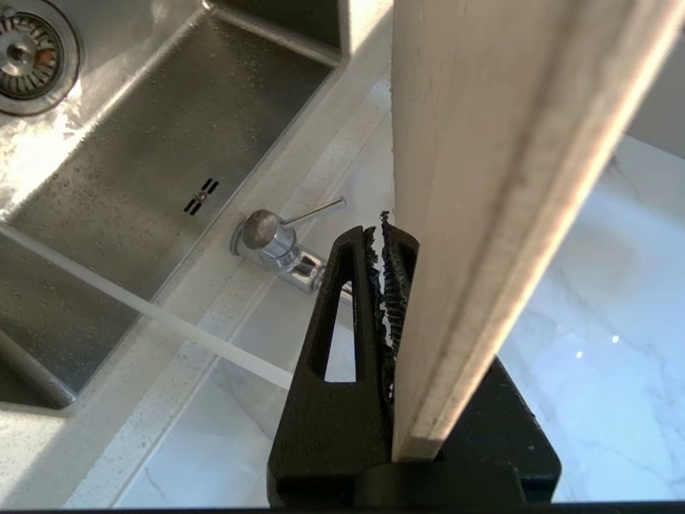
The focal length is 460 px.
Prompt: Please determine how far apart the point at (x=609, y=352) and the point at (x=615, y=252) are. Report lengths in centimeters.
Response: ~13.9 centimetres.

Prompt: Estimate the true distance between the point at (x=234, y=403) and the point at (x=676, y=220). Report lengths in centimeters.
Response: ~64.0 centimetres.

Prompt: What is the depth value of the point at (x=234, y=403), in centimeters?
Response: ~54.0 centimetres.

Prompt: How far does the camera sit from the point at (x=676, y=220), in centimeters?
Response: ~63.7 centimetres.

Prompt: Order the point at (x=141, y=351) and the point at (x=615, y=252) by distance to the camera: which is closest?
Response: The point at (x=141, y=351).

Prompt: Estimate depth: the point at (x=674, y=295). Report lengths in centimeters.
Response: ~59.0 centimetres.

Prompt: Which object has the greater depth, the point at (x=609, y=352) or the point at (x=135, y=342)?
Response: The point at (x=609, y=352).

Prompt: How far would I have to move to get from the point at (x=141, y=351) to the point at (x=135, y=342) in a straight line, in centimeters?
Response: ~1.9 centimetres.

